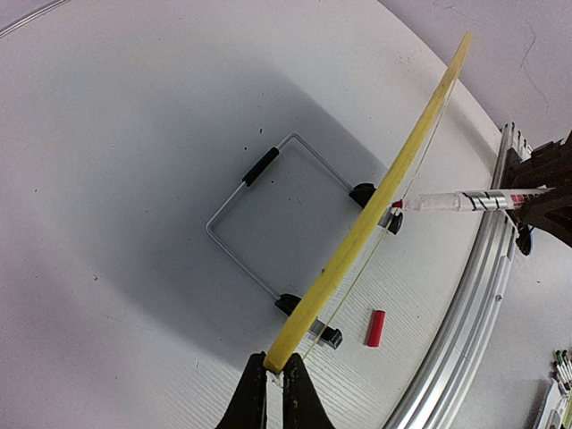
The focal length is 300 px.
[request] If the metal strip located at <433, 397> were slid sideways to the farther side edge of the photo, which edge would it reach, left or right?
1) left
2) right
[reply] 1
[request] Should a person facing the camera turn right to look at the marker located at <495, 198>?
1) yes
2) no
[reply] 2
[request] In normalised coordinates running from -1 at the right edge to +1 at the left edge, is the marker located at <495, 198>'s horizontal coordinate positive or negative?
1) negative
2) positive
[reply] 1
